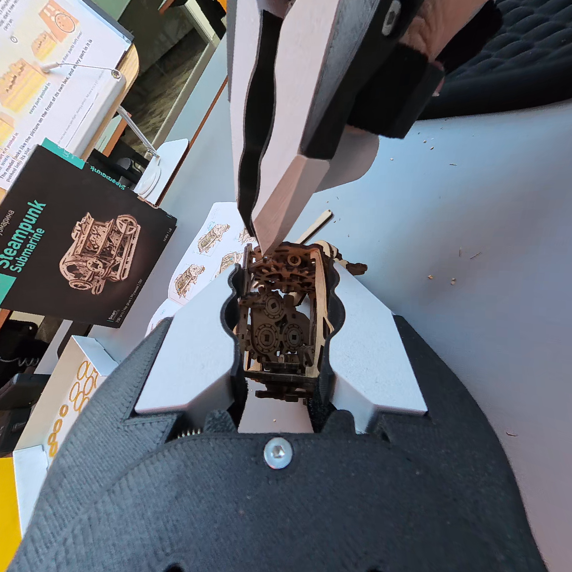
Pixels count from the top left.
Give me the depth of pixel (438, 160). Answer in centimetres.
18.3
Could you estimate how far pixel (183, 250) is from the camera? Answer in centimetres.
35.5
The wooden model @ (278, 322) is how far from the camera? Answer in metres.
0.158
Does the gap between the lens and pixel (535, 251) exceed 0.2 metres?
no
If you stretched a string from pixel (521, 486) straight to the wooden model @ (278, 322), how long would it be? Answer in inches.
5.5
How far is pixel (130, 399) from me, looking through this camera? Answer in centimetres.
6.4
